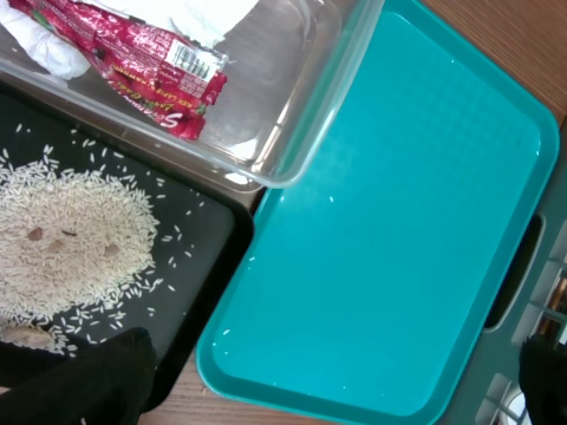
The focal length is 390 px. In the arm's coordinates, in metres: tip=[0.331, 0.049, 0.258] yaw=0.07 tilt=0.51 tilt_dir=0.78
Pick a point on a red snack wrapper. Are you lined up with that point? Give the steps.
Red snack wrapper: at (163, 72)
Going straight down, the gripper lands at: (221, 214)
Error right in the image: about -0.040 m
Error up in the image: about 0.109 m
Image right, in the arm's axes = (cos(yaw), sin(yaw)) = (cos(0.07), sin(0.07)) = (0.998, 0.070)
Image up, in the arm's axes = (-sin(yaw), cos(yaw)) = (-0.070, 0.998)
Move = error right * image right + error up * image up = -0.040 * (0.998, 0.070) + 0.109 * (-0.070, 0.998) = (-0.048, 0.106) m
Goal = tip + move = (0.331, 0.049) + (-0.048, 0.106) = (0.283, 0.155) m
Length of the move = sqrt((-0.048)^2 + 0.106^2) = 0.116 m
Lined up (within 0.02 m)? 0.116 >= 0.02, so no
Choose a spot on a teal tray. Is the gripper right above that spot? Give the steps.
Teal tray: at (341, 332)
Going straight down, the gripper lands at: (221, 214)
Error right in the image: about 0.116 m
Error up in the image: about -0.129 m
Image right, in the arm's axes = (cos(yaw), sin(yaw)) = (cos(0.07), sin(0.07)) = (0.998, 0.070)
Image up, in the arm's axes = (-sin(yaw), cos(yaw)) = (-0.070, 0.998)
Move = error right * image right + error up * image up = 0.116 * (0.998, 0.070) + (-0.129) * (-0.070, 0.998) = (0.125, -0.121) m
Goal = tip + move = (0.331, 0.049) + (0.125, -0.121) = (0.456, -0.072) m
Length of the move = sqrt(0.125^2 + (-0.121)^2) = 0.174 m
Lined up (within 0.02 m)? 0.174 >= 0.02, so no
